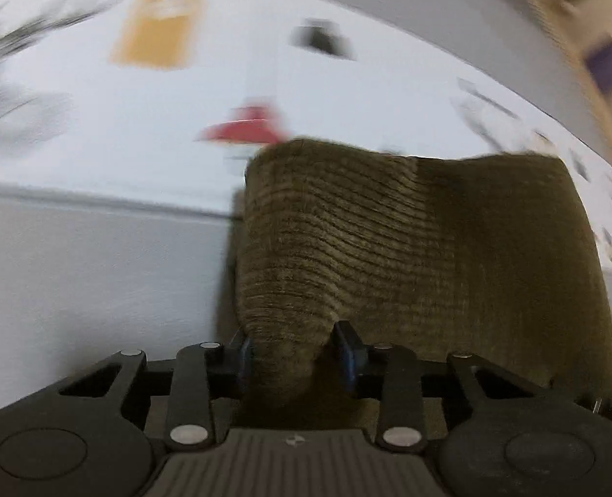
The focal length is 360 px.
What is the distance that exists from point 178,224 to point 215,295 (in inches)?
2.10

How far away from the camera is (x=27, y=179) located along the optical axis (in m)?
0.193

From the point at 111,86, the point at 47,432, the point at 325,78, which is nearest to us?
the point at 47,432

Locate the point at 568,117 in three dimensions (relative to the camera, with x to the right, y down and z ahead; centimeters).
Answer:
(61.1, -29.8, 63.8)

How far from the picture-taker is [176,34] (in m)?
0.278

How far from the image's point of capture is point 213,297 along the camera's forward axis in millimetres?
228

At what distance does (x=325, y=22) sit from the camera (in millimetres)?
367

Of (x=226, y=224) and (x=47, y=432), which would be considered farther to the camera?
(x=226, y=224)

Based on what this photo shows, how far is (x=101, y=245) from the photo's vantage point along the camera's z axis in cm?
20.6

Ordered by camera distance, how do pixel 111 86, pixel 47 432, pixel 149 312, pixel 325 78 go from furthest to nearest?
pixel 325 78 → pixel 111 86 → pixel 149 312 → pixel 47 432

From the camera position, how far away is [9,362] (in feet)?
0.520

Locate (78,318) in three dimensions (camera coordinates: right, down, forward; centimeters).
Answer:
(-13.8, 4.3, 18.7)

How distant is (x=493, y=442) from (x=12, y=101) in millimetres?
336

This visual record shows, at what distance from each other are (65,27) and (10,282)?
23.3cm

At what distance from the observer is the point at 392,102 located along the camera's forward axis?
362mm

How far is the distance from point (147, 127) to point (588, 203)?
0.723 meters

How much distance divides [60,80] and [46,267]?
0.154m

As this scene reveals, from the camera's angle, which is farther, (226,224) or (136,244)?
(226,224)

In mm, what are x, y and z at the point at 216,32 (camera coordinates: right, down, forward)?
(-85, -207, 296)

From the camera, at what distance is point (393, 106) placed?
361 millimetres

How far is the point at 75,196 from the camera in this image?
0.206 m

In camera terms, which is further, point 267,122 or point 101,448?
point 267,122

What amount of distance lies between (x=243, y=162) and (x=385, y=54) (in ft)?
0.846
